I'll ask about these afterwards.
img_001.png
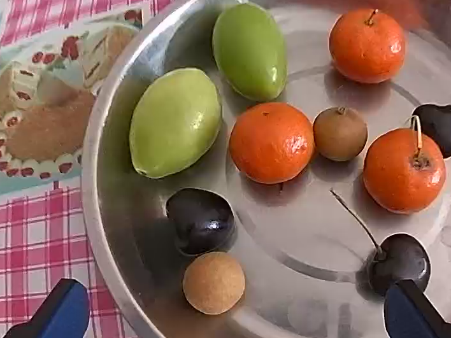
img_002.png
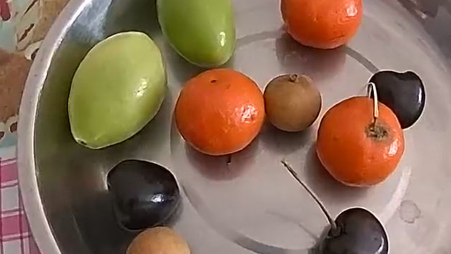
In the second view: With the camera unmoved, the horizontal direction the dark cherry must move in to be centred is right.
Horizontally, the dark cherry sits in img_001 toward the right.
